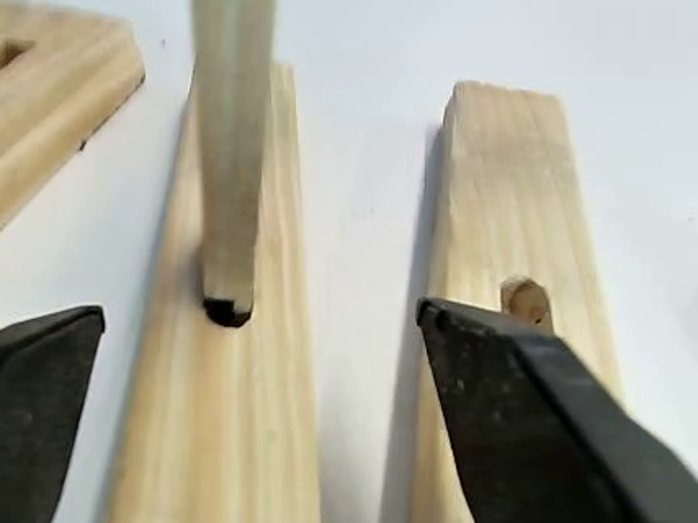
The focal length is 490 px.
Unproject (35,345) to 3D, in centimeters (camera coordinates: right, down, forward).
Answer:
(-4.6, 1.2, 6.7)

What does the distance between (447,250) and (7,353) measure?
0.376 ft

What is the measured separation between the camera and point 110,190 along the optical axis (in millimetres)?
167

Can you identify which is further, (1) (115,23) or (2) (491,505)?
(1) (115,23)

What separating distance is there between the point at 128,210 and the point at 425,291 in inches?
4.04

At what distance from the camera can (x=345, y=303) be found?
148mm

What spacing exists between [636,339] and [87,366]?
0.485 ft

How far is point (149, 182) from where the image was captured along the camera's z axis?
0.566 feet

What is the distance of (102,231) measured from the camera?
0.504 feet

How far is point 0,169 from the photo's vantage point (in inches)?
5.46

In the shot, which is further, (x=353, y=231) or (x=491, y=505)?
(x=353, y=231)

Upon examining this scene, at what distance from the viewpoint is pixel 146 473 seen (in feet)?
0.294

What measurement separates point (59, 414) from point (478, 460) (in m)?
0.067

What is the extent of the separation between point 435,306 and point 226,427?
0.156 ft

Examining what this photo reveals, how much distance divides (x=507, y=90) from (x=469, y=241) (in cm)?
8.8

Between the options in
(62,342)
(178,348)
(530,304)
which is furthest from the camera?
(530,304)

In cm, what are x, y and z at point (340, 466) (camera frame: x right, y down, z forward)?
(-0.2, 4.7, 11.4)

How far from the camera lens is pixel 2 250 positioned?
142 millimetres

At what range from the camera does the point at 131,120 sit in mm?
194

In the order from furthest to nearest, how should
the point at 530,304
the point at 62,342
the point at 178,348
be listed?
the point at 530,304 → the point at 178,348 → the point at 62,342

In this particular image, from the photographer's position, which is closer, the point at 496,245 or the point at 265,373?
the point at 265,373

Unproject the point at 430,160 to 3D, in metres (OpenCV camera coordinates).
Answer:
(0.031, -0.039, 0.199)

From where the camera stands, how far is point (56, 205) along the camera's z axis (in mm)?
158
